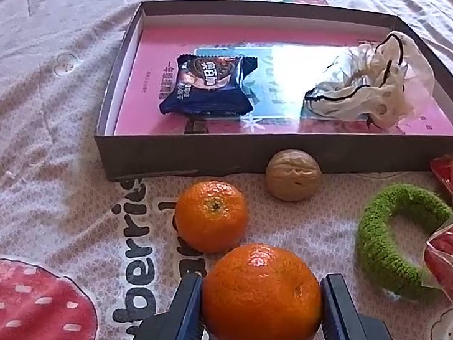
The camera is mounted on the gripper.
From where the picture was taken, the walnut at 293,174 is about 9.0 in away.
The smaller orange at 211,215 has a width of 1.6 in.
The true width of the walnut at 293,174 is 1.4 in.
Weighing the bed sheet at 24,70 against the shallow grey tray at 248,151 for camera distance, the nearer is the shallow grey tray.
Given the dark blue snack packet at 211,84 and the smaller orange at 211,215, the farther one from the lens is the dark blue snack packet.
